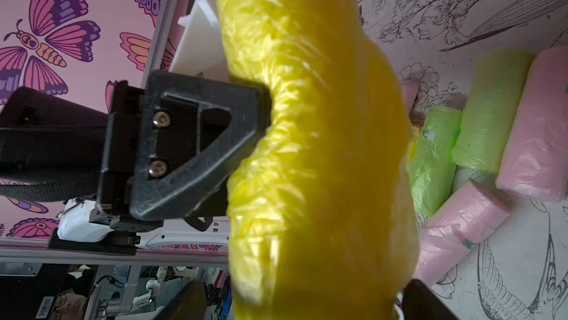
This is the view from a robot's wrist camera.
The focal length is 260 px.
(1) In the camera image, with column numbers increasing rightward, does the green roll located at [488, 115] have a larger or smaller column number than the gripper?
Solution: larger
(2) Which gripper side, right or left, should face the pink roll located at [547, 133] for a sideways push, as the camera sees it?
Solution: right
